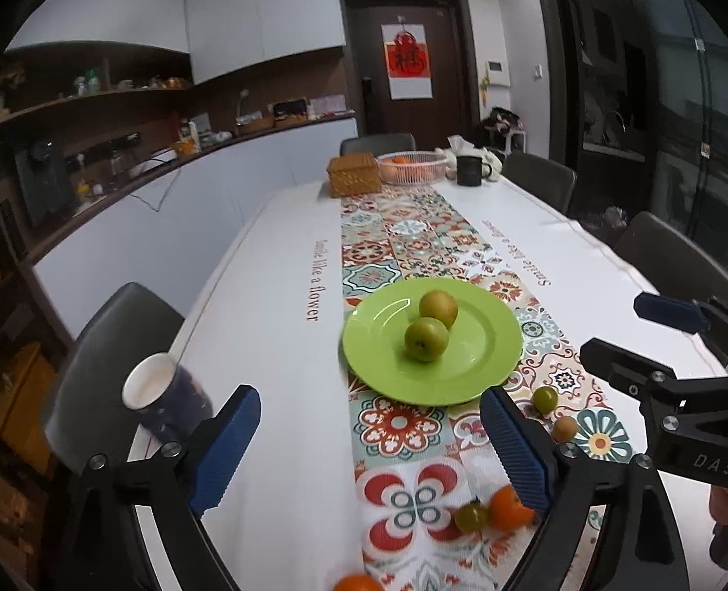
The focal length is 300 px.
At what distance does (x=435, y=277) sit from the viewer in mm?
479

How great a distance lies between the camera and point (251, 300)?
49.9 cm

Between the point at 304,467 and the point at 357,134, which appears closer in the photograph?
the point at 304,467

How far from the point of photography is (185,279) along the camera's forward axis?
1.190 metres

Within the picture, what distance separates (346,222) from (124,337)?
0.558m

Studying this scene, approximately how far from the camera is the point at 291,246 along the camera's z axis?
65.6 cm

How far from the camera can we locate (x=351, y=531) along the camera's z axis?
0.193 m

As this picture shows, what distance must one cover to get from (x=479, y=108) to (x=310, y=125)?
1301 millimetres

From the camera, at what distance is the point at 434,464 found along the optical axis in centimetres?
23.6

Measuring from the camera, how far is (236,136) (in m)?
1.800

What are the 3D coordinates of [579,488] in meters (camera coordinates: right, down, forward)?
(0.055, 0.049, 0.049)

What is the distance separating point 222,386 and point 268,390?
0.228 feet

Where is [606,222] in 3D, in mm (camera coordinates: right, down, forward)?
(1837, -581, 1675)

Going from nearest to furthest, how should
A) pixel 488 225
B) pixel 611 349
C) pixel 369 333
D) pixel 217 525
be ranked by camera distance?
pixel 611 349, pixel 217 525, pixel 369 333, pixel 488 225

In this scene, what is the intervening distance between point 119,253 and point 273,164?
1.261 meters

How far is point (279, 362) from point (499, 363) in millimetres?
268

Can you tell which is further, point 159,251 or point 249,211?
point 249,211

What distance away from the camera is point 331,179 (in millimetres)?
866

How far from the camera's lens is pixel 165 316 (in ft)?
1.548

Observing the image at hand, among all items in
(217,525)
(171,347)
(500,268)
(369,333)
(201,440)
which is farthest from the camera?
(500,268)

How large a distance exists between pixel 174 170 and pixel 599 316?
5.187ft

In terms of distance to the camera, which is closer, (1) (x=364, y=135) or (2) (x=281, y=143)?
(2) (x=281, y=143)

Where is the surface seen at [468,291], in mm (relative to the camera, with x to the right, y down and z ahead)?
(148, -7, 408)
